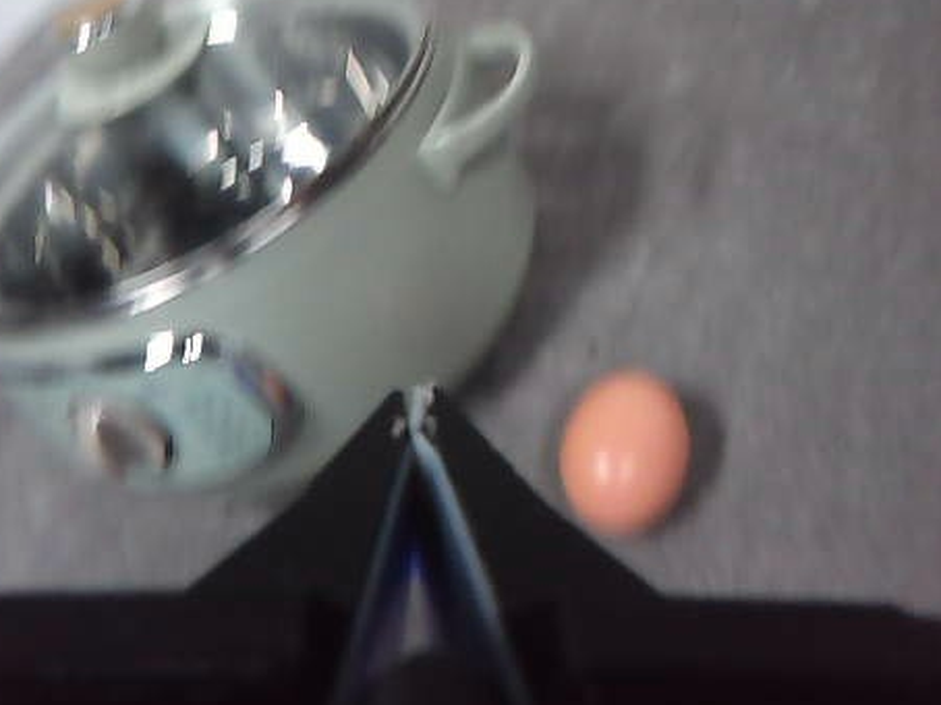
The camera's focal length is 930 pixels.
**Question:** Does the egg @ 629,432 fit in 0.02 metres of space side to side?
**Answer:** No

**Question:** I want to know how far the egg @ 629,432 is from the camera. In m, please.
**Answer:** Approx. 0.323 metres

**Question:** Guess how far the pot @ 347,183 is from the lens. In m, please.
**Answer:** Approx. 0.319 metres

